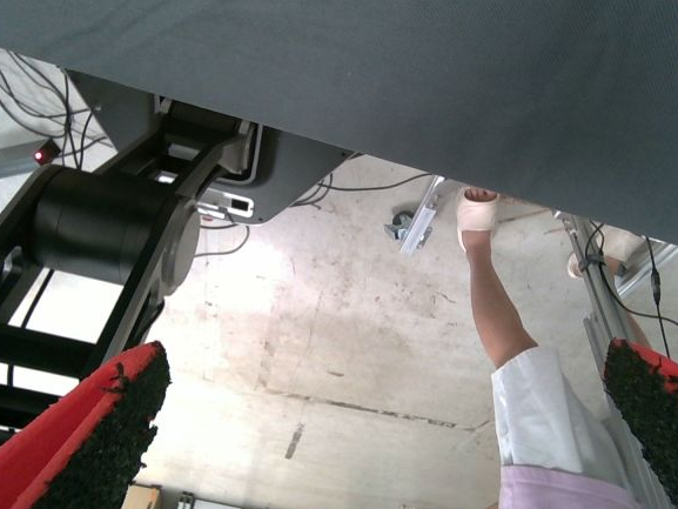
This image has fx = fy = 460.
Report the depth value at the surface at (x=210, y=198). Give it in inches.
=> 41 in
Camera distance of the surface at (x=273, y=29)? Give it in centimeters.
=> 19 cm
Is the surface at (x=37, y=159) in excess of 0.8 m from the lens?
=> yes
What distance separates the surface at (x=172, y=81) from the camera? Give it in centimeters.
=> 22 cm
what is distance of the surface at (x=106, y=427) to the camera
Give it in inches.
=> 3 in
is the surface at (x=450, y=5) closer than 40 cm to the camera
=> yes
